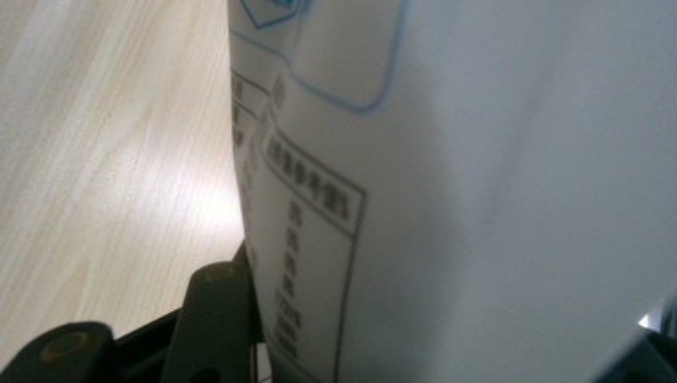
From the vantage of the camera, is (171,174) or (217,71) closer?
(171,174)

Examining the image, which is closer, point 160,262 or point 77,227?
point 77,227

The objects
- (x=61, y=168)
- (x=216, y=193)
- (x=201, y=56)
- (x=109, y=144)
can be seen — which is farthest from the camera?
(x=216, y=193)

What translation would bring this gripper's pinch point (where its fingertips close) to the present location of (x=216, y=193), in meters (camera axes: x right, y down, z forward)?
(-0.109, -0.004, 0.175)

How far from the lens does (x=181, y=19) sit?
19.7 cm

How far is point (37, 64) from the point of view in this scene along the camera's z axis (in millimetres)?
126

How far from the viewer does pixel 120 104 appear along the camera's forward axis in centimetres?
16.7

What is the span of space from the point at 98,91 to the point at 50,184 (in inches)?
1.77

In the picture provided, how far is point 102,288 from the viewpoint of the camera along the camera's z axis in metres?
0.184

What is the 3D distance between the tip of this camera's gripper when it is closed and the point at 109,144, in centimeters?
13.4

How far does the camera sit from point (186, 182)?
0.239 metres

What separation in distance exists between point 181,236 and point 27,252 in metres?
0.111

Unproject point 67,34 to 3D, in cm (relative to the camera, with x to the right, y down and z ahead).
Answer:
(-10.6, -6.2, 13.5)

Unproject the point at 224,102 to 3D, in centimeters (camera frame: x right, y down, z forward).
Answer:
(-8.7, -6.8, 26.7)

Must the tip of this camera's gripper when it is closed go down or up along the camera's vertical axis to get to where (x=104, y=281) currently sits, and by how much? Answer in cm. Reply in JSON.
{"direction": "down", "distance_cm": 4.2}

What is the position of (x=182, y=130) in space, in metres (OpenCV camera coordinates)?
(-0.099, -0.039, 0.222)

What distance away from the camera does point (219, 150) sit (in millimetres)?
277

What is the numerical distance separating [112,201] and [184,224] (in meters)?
0.075

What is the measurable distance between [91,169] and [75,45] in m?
0.054

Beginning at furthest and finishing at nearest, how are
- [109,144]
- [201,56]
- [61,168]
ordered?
[201,56] → [109,144] → [61,168]

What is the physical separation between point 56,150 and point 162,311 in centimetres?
14.7

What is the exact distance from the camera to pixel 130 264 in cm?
20.1

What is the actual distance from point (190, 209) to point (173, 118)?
0.239ft

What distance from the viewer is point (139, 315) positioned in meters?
0.220

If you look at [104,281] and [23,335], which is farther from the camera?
[104,281]

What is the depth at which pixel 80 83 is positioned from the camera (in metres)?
0.144
